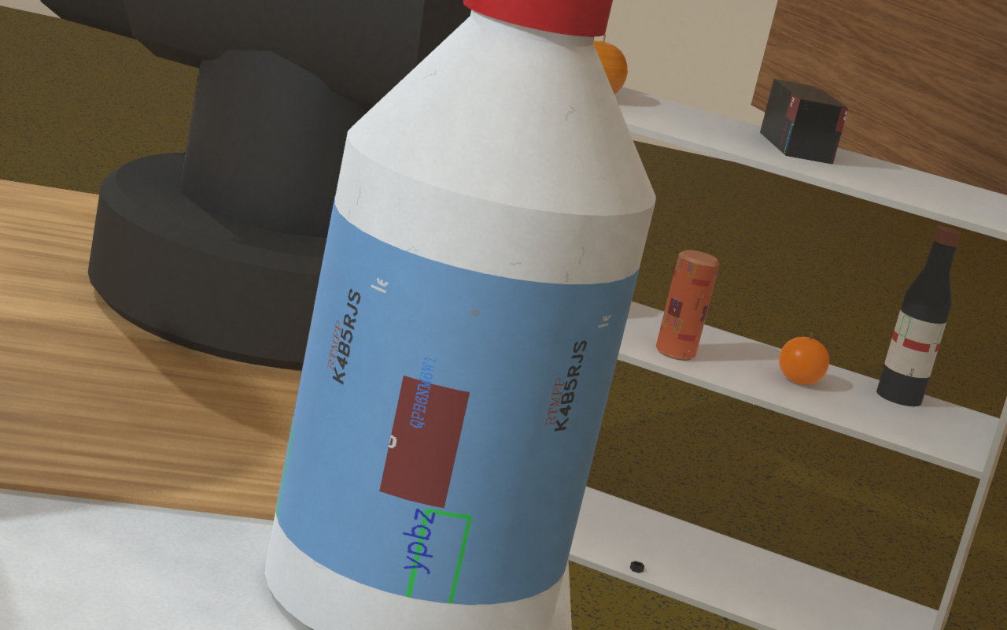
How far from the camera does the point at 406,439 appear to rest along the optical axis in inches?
14.52

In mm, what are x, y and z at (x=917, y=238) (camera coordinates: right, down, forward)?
(1059, -196, 4642)

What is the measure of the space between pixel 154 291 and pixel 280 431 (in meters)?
0.069

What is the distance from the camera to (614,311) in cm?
37.5

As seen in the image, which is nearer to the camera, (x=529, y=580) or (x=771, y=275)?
(x=529, y=580)

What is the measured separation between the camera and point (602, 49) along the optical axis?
2.301 metres

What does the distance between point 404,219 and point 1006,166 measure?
472.9 cm

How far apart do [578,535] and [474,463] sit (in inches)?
82.52

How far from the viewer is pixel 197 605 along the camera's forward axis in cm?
39.1

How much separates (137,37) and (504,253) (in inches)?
8.84

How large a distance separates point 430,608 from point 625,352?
193.3 centimetres

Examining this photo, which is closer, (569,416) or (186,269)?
(569,416)

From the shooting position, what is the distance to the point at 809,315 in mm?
3745

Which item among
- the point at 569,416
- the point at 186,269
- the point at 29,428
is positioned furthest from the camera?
the point at 186,269

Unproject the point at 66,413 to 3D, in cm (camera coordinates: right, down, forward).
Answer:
(-11.2, 2.5, 46.7)

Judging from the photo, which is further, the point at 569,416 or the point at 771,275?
the point at 771,275

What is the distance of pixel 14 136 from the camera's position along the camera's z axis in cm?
374.6

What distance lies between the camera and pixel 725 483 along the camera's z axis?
2.762 m

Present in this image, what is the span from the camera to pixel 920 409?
7.673 ft

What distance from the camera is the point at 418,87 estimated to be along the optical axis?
0.368m

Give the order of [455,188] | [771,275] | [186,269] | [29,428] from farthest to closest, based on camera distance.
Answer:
[771,275] → [186,269] → [29,428] → [455,188]

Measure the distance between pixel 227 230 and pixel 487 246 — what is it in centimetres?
18.9

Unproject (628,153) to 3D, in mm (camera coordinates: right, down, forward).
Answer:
(26, -33, 373)
